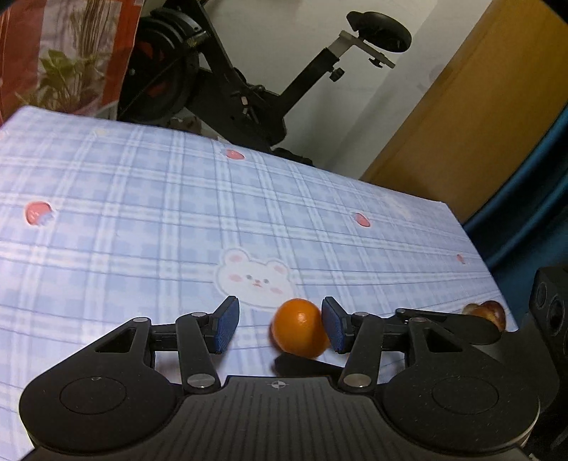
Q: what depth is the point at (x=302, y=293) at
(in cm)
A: ~21.1 centimeters
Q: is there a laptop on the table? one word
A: No
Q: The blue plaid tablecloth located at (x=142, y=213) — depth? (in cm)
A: ~19.0 centimeters
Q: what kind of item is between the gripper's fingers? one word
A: Fruit
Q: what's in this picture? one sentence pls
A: A black gripper is around a small orange fruit on a table with a blue and white checked cloth, with an exercise machine in the background.
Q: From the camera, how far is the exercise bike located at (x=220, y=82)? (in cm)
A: ~76.7 centimeters
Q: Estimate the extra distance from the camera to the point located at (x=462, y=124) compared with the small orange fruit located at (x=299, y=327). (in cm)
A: ~30.7 centimeters
